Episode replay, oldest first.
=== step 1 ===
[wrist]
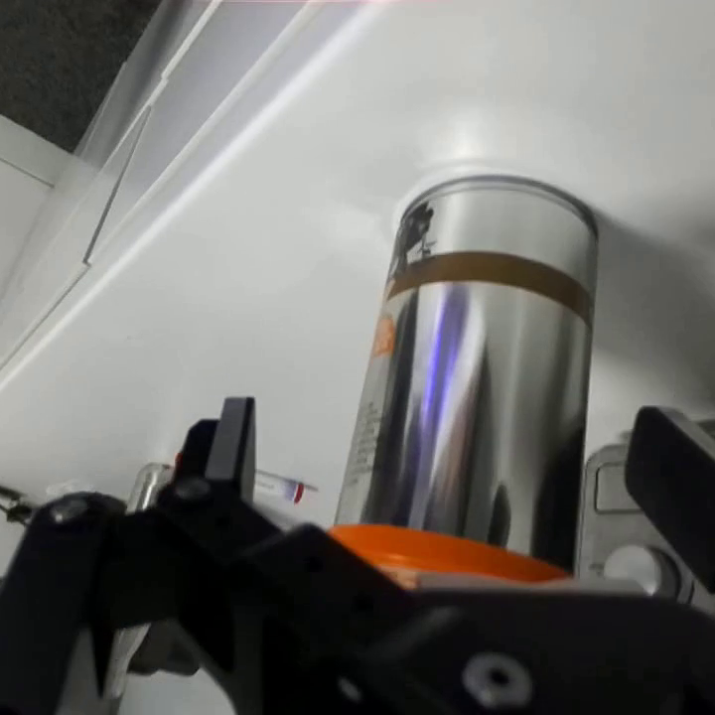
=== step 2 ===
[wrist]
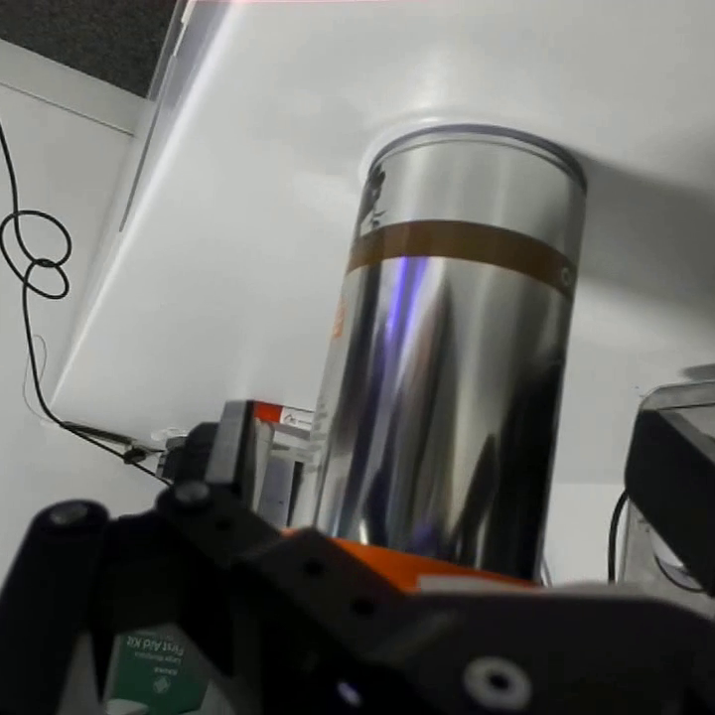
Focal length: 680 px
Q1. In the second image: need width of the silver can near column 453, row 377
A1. 0.068 m

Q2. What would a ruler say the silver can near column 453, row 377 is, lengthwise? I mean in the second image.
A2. 0.125 m

